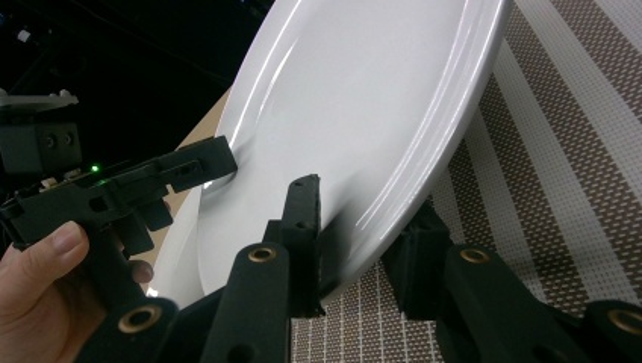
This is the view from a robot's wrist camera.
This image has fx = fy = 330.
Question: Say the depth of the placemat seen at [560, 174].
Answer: It's 0.123 meters away.

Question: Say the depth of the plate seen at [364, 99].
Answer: It's 0.130 meters away.

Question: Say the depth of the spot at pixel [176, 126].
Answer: It's 1.647 meters away.

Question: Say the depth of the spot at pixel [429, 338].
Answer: It's 0.134 meters away.

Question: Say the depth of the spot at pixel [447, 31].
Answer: It's 0.090 meters away.

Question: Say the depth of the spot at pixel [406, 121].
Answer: It's 0.094 meters away.

